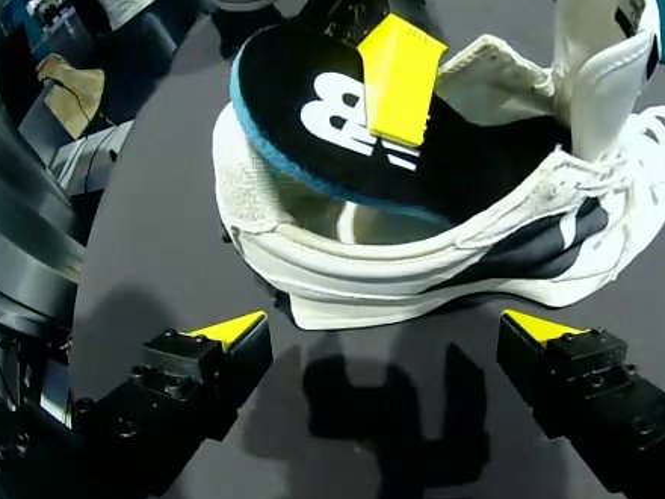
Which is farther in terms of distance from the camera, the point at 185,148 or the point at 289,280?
the point at 185,148

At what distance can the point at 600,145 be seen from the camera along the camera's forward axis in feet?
0.265

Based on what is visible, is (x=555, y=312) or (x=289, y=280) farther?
(x=555, y=312)

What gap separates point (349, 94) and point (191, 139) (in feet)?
0.780

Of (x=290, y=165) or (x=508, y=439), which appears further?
(x=508, y=439)

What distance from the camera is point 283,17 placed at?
349 mm

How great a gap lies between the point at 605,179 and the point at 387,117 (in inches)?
3.58

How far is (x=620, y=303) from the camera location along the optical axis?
5.85 inches

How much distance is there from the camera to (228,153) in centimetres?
9.4

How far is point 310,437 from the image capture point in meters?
0.163

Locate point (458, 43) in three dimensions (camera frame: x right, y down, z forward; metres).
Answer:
(0.130, -0.220, 0.272)

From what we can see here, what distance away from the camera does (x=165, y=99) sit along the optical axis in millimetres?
316

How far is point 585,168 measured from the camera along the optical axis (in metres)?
0.081

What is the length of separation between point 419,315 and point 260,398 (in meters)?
0.107

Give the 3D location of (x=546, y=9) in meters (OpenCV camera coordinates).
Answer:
(0.304, -0.347, 0.291)

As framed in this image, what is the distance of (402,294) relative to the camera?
136 millimetres

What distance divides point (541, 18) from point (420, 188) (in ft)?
1.391
